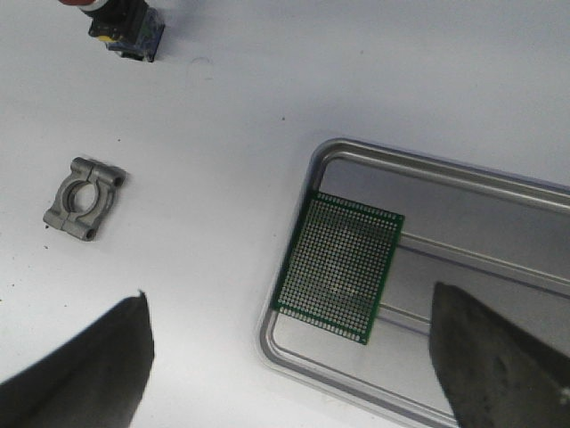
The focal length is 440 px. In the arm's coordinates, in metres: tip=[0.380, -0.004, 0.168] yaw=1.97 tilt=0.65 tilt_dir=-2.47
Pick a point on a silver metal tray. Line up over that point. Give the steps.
Silver metal tray: at (484, 232)
Where the gripper would land: (345, 321)
Error right in the picture ≈ 0.084 m
Error up in the picture ≈ 0.049 m
Picture right, in the arm's axes = (cos(yaw), sin(yaw)) = (cos(1.97), sin(1.97)) = (-0.389, 0.921)
Picture up, in the arm's axes = (-sin(yaw), cos(yaw)) = (-0.921, -0.389)
Move = error right × picture right + error up × picture up = 0.084 × (-0.389, 0.921) + 0.049 × (-0.921, -0.389) = (-0.078, 0.058) m
Goal = tip + move = (0.380, -0.004) + (-0.078, 0.058) = (0.302, 0.054) m
Length of the move = √((-0.078)² + 0.058²) = 0.097 m
Already lined up (within 0.02 m)? 0.097 ≥ 0.02, so no
